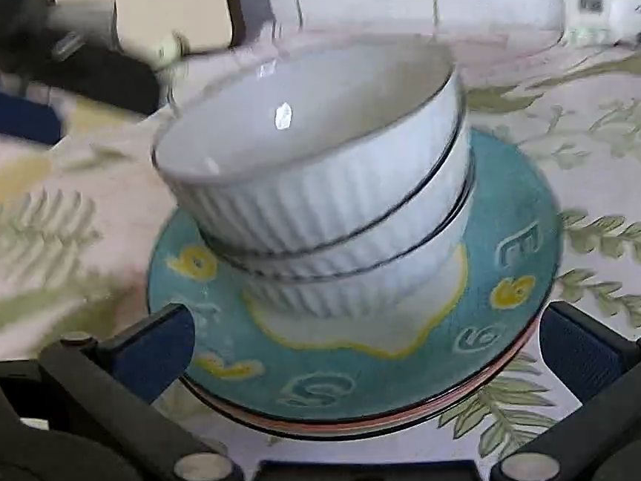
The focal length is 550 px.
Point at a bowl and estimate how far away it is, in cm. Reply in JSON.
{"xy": [263, 143], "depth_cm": 24.5}
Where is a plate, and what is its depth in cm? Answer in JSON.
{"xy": [276, 371], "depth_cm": 22.6}
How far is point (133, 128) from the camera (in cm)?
49.2
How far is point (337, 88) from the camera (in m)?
0.26
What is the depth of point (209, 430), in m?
0.24
